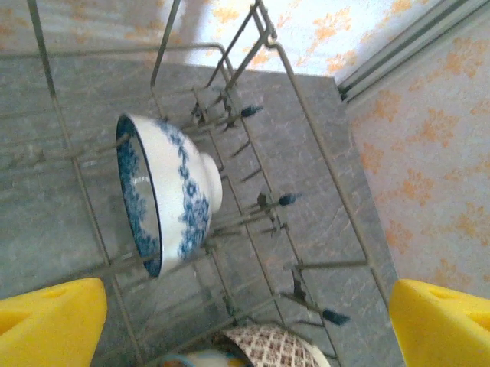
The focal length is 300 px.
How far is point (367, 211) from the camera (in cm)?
44.6
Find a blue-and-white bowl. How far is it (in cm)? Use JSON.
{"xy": [172, 195], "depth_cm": 16.8}
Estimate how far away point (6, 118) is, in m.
0.28
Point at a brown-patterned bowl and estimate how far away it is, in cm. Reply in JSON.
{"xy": [268, 348], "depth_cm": 20.1}
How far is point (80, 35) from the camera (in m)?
0.30
